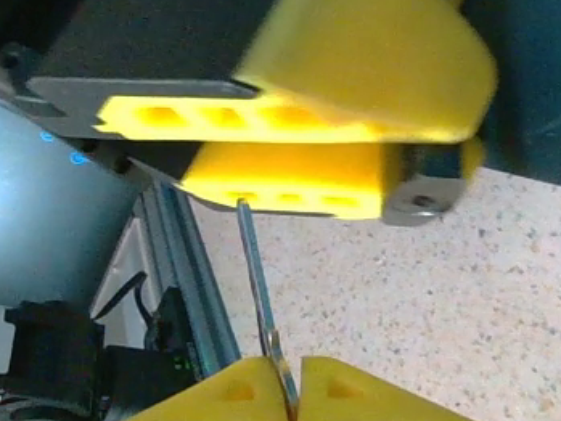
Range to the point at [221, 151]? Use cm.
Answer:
14.3 centimeters
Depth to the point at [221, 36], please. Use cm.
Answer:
9.3 centimeters
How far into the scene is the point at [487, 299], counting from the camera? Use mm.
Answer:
273 millimeters
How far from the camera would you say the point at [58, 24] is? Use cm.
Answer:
11.6 centimeters
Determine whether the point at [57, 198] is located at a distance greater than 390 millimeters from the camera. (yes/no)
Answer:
yes
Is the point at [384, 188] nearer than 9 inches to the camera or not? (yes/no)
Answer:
yes
